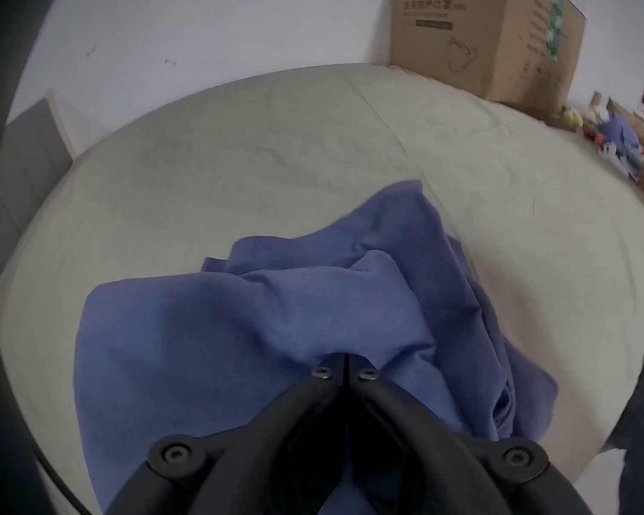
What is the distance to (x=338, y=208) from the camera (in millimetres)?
203

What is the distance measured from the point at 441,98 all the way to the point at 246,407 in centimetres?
64.1

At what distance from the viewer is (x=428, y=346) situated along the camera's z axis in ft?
0.389

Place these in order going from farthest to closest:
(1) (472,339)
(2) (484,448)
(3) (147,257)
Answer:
(3) (147,257), (1) (472,339), (2) (484,448)

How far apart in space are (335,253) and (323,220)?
46 mm

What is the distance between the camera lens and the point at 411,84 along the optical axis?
52.2cm

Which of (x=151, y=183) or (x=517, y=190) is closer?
(x=517, y=190)

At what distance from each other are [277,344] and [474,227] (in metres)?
0.177

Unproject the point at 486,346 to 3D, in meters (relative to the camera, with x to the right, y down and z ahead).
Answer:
(0.084, 0.048, 0.101)

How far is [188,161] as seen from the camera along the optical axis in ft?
0.989

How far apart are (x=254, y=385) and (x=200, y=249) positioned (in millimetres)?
124

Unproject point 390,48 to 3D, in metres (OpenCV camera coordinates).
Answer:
(0.275, -0.937, 0.788)

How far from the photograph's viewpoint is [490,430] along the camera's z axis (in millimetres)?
77

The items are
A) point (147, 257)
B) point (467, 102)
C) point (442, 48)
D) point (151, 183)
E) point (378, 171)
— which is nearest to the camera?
point (147, 257)

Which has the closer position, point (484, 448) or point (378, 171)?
point (484, 448)

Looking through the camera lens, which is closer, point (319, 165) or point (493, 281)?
point (493, 281)

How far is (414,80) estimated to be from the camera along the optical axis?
0.566 metres

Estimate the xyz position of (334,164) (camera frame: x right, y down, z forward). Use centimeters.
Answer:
(1.2, -10.0, 24.9)

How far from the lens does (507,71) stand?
1.317 feet

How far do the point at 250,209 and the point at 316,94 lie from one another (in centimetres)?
39.0

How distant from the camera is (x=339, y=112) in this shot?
0.358m

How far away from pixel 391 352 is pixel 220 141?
36.7 cm

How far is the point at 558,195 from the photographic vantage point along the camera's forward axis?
0.203m
